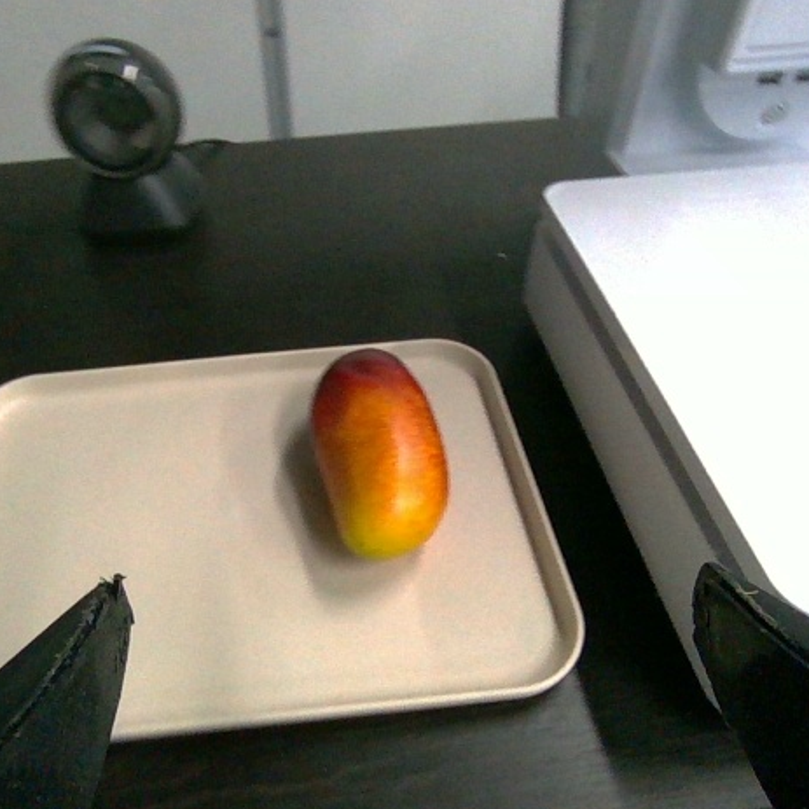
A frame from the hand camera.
Question: For a two-finger grasp, how wide is the mango in cm? Answer in JSON.
Answer: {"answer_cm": 5.8}

Question: Depth of the mango from the viewer in cm? Answer in JSON.
Answer: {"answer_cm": 31.1}

